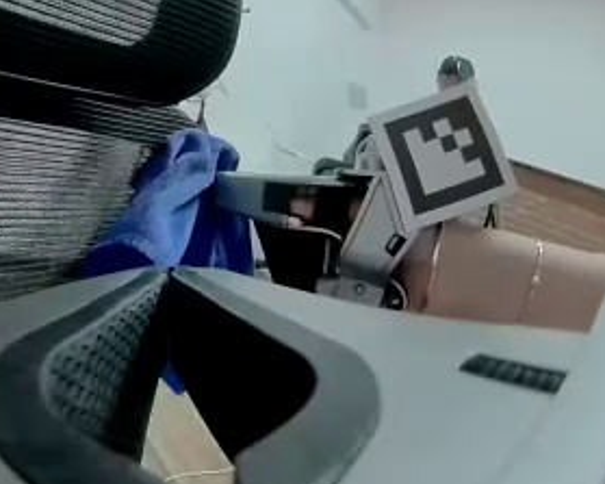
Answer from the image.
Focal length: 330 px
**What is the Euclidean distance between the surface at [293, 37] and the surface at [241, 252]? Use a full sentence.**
From the surface at [293, 37] to the surface at [241, 252] it is 1.94 metres.

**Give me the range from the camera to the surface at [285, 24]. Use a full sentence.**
The distance between the lens and the surface at [285, 24] is 1.67 metres.

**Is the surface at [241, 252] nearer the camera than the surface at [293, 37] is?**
Yes

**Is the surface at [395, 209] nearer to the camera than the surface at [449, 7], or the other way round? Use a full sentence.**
Checking the surface at [449, 7] against the surface at [395, 209], the one with less depth is the surface at [395, 209].

